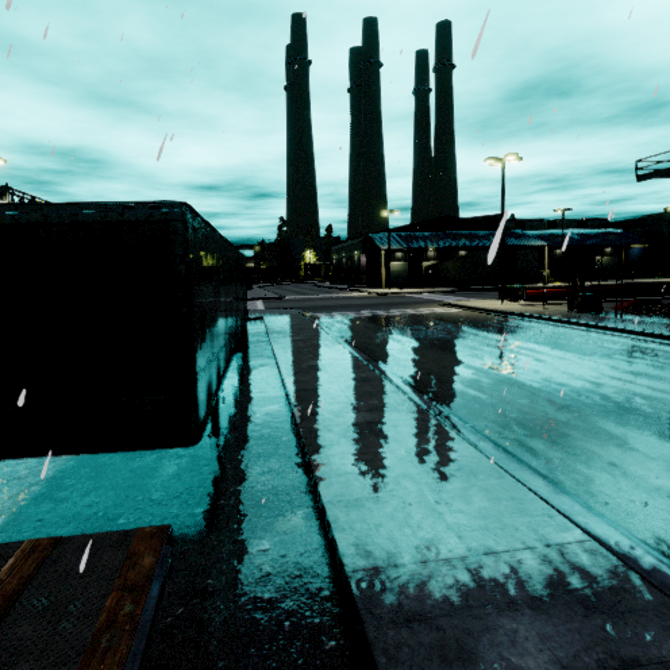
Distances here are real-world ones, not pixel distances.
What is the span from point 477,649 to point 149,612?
2.44 metres

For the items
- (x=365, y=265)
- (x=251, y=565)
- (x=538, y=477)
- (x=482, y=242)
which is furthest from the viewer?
(x=365, y=265)

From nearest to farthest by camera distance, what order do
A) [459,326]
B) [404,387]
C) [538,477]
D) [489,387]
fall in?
1. [538,477]
2. [404,387]
3. [489,387]
4. [459,326]

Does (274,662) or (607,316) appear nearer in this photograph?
(274,662)

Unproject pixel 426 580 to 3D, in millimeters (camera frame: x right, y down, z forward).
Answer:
(790, 2147, 4010)

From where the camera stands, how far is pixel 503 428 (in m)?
8.30

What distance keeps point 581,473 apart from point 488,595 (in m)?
3.52

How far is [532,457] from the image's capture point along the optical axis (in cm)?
709

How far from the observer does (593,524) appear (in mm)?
4792

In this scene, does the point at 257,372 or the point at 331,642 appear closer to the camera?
the point at 331,642

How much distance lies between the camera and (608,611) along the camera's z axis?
368cm

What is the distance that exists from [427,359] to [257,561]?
1035 cm

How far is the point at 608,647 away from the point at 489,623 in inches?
30.9

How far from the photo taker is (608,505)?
5.70 metres

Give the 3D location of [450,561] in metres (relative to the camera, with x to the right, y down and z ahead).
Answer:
(1.07, 2.10, 4.26)

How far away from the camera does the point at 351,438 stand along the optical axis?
722cm

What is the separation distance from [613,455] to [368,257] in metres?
57.4

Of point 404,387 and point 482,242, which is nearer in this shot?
point 404,387

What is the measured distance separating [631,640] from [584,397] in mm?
7544

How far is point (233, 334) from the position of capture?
11.0 meters

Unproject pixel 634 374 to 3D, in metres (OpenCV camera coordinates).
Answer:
(7.89, 1.01, 12.02)

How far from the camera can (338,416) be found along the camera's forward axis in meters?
8.27

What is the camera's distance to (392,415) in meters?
8.31
